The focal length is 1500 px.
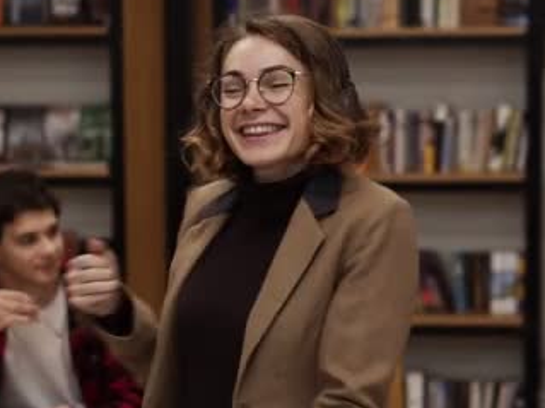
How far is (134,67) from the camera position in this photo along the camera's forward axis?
194 inches

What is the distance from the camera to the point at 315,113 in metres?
1.93

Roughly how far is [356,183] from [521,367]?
3.38 metres

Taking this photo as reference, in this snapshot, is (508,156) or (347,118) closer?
(347,118)

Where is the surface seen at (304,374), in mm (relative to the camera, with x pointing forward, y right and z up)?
(1867, 40, -213)

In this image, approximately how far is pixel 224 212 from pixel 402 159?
3.01m

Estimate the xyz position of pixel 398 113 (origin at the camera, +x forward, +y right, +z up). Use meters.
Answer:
(4.99, 0.42, 0.30)

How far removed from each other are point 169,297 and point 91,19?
3136 millimetres

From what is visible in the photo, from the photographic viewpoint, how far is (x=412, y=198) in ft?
16.9

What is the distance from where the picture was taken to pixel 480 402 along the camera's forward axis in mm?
5037

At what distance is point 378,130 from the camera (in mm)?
2018

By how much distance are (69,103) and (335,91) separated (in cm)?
339

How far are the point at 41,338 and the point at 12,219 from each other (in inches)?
10.7

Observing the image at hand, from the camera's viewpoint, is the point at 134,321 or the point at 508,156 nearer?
the point at 134,321

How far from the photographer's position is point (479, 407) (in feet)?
16.5

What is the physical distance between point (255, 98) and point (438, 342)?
3.38 m

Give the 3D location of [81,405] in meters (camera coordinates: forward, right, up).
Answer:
(3.26, -0.42, -0.44)

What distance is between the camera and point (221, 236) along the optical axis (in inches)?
79.7

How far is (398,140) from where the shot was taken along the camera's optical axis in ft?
16.4

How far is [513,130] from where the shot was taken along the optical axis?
16.2 ft

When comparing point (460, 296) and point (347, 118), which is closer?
point (347, 118)
